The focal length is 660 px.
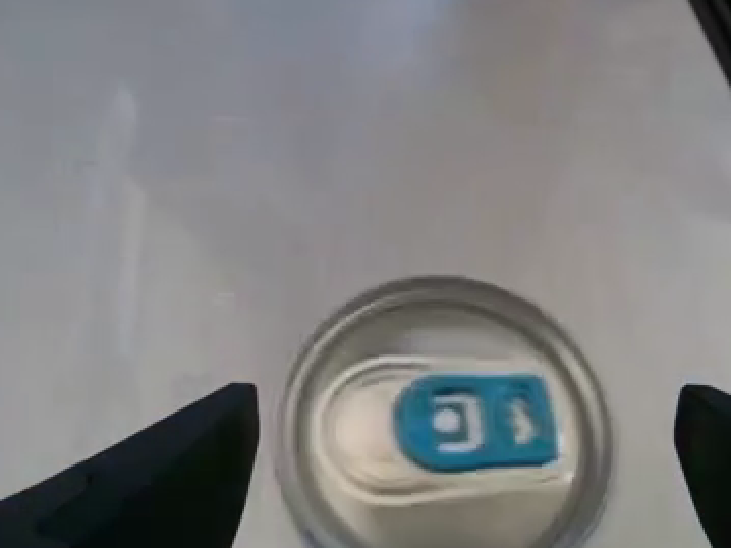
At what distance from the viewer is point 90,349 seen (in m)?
0.251

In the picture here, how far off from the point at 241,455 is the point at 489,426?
0.507 ft

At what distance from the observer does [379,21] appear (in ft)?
1.178

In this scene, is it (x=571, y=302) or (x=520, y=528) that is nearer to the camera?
(x=520, y=528)

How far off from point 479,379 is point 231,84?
0.191 meters

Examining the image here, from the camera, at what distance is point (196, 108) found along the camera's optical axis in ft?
1.054

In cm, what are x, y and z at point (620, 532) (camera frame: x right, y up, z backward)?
(8.6, -8.7, -21.6)

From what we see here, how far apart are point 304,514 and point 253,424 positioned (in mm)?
127

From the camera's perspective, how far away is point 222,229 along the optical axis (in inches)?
11.13

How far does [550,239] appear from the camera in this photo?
0.282 m

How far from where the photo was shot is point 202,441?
0.277 ft

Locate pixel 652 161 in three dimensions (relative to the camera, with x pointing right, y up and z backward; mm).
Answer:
(135, 52, -307)

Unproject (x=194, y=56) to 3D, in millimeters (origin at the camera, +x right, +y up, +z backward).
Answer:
(-86, 110, -341)

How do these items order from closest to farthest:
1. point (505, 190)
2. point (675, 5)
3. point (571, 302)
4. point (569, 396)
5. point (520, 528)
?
point (520, 528)
point (569, 396)
point (571, 302)
point (505, 190)
point (675, 5)

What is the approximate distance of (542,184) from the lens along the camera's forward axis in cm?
29.9

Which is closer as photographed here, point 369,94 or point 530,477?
point 530,477

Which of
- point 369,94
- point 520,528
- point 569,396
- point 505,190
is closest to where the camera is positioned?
point 520,528

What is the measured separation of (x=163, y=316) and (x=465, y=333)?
0.118 m

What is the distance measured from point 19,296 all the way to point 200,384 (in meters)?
0.085

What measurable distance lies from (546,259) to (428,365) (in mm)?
72

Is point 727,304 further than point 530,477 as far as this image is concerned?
Yes

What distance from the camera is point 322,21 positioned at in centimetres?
35.8

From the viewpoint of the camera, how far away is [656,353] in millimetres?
253
